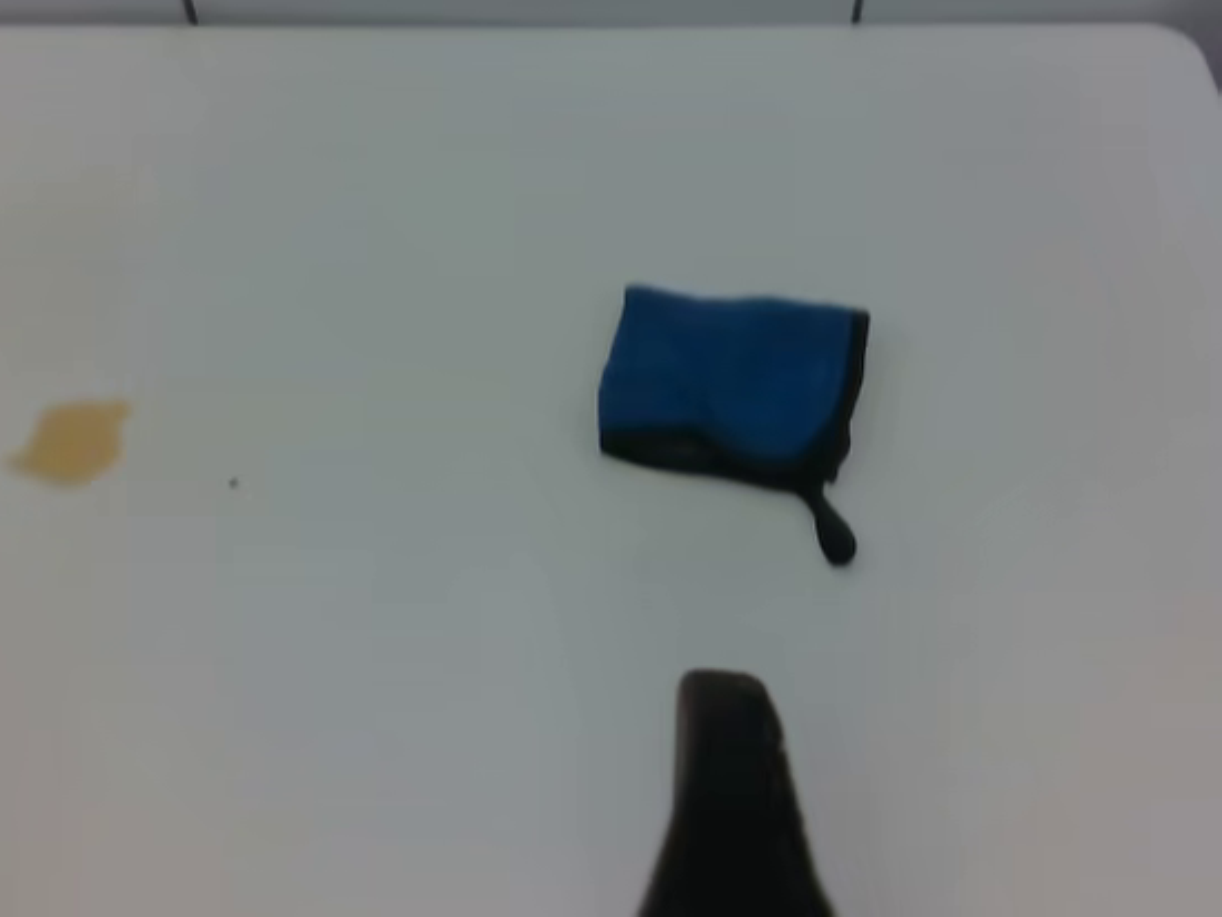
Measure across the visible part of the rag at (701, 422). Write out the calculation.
Actual size ≈ 11.4 cm
Edge pixels: (598, 413), (848, 435)
Apparent size = √((848 - 598)² + (435 - 413)²) = 251 px
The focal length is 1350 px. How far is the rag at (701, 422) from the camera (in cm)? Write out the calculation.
Depth = focal length × actual size / apparent size = 1350 × 11.4 / 251 = 61.3 cm
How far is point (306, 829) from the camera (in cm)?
53.9
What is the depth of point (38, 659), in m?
0.589
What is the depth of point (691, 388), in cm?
63.7
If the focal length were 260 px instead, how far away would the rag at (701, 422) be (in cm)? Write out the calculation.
Depth = focal length × actual size / apparent size = 260 × 11.4 / 251 = 11.8 cm
